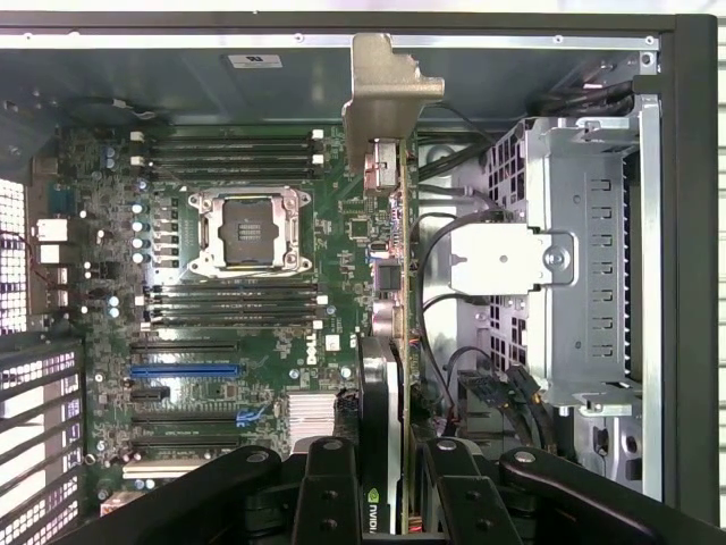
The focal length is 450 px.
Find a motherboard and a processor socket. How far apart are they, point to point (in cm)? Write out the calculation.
Motherboard: at (230, 269), depth ≈ 37.5 cm
Processor socket: at (247, 224), depth ≈ 37.6 cm
Offset in the image plane ≈ 4.1 cm
Depth offset = 37.6 - 37.5 = 0.1 cm
Total distance = sqrt(offset in the image plane^2 + depth offset^2) = sqrt(4.1^2 + 0.1^2) = 4.1 cm
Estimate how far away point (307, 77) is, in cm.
28.9
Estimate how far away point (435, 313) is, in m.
0.393
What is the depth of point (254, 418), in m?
0.368
